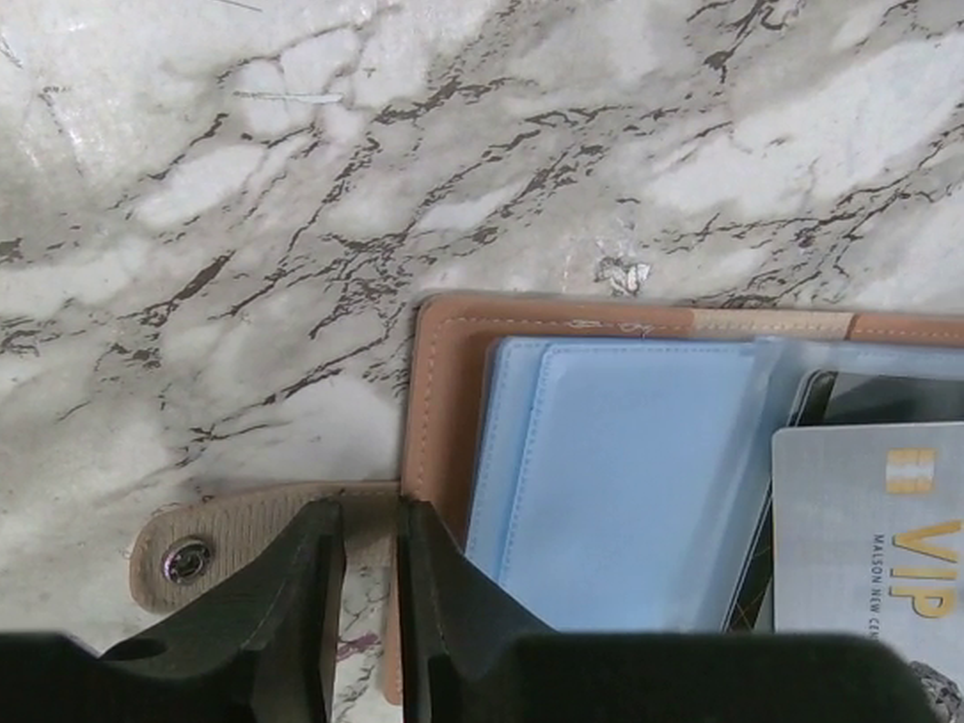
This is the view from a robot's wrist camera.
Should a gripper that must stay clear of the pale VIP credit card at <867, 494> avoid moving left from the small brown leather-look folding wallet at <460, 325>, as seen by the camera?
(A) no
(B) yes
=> A
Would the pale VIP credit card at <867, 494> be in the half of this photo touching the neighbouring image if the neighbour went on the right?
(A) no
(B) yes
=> B
